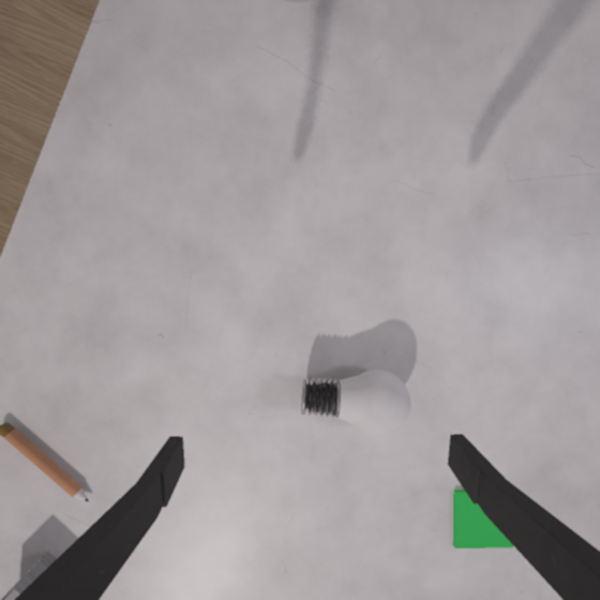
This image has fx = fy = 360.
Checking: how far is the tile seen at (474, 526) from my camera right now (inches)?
11.1 inches
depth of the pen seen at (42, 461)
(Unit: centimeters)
27.5 centimeters
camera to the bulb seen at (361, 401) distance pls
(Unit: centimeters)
24.1 centimeters
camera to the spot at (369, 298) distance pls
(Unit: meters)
0.276 meters
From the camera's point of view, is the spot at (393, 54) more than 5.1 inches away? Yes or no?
yes
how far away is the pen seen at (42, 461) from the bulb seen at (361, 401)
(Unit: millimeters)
247 millimeters
